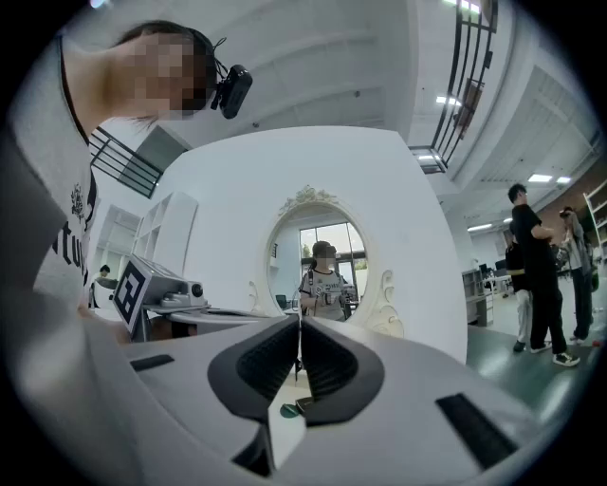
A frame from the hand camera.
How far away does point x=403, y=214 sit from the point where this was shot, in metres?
0.54 metres
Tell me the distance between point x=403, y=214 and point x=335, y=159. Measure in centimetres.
48 centimetres
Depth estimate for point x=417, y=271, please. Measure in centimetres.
46 centimetres
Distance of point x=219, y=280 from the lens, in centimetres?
73 centimetres
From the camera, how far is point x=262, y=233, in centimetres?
67 centimetres
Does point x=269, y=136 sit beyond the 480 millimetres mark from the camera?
yes
